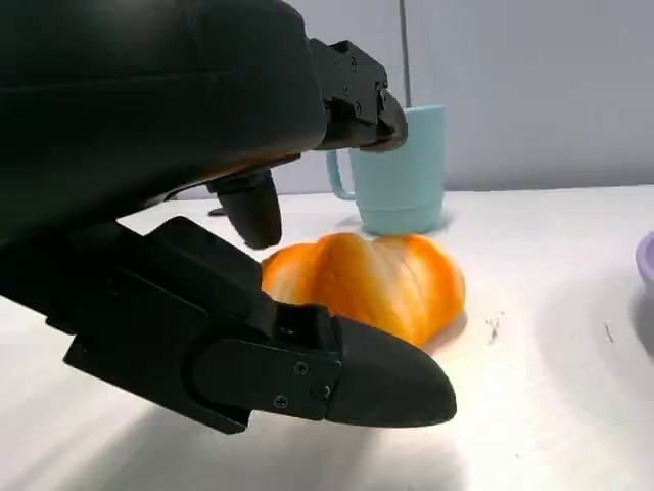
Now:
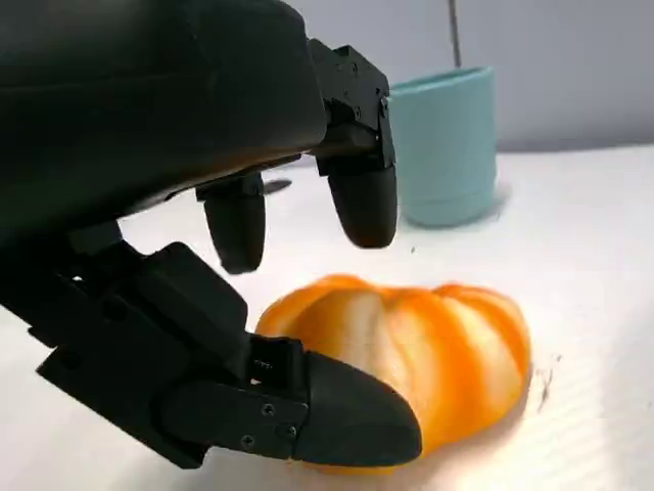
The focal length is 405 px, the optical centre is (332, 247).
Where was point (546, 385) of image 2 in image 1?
[494, 328]
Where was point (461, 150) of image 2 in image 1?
[417, 167]
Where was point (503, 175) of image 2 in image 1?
[448, 203]
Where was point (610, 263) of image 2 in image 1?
[538, 258]
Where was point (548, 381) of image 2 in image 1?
[495, 326]
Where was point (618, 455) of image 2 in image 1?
[551, 365]
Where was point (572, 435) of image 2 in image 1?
[517, 357]
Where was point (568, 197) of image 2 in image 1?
[502, 219]
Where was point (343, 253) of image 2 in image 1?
hidden
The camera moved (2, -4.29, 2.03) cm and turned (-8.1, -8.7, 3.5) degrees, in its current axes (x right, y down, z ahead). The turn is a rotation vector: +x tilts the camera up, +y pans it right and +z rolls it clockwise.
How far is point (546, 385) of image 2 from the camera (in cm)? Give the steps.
Same point in image 1: (494, 328)
Lens distortion: small
Without the rotation = (494, 328) rotated by (8.1, 8.7, -3.5) degrees = (570, 261)
Shift in y = 261 - 385 = -124 px
Pixels from centre = 261 - 247 = 14 px
Depth = (focal length · move down - pixels from centre · move ahead) / shift = (405 · (-4.29) - 14 · 2.03) / (-124) = (-1737.45 - 28.42) / (-124) = -1765.87 / (-124) = 14.2 cm
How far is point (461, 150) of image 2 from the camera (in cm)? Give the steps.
Same point in image 1: (417, 167)
Lens distortion: small
Without the rotation = (417, 167) rotated by (8.1, 8.7, -3.5) degrees = (482, 93)
Shift in y = 93 - 150 = -57 px
Pixels from centre = 93 - 247 = -154 px
Depth = (focal length · move down - pixels from centre · move ahead) / shift = (405 · (-4.29) - (-154) · 2.03) / (-57) = (-1737.45 - (-312.62)) / (-57) = -1424.83 / (-57) = 25.0 cm
